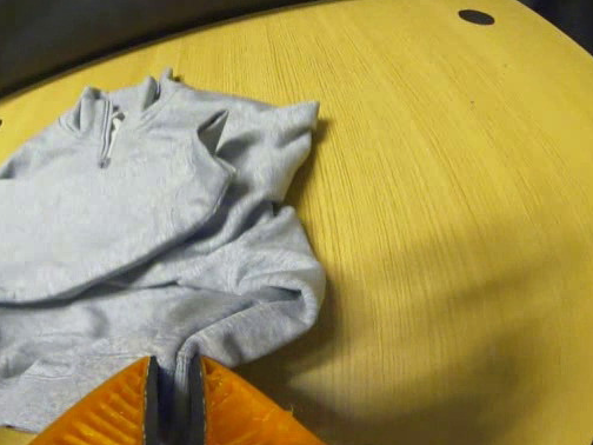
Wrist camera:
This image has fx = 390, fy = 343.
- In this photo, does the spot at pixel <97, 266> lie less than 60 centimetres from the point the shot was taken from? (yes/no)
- yes
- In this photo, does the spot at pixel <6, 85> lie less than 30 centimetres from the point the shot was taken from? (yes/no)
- no
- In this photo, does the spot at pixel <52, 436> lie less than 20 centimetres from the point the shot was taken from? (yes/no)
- yes
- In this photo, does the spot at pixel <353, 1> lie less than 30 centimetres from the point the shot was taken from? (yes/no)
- no
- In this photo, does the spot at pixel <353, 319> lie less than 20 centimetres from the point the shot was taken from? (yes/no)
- no
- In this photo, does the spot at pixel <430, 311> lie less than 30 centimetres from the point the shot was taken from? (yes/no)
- yes
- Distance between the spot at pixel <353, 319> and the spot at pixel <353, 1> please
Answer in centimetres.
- about 59.1 centimetres
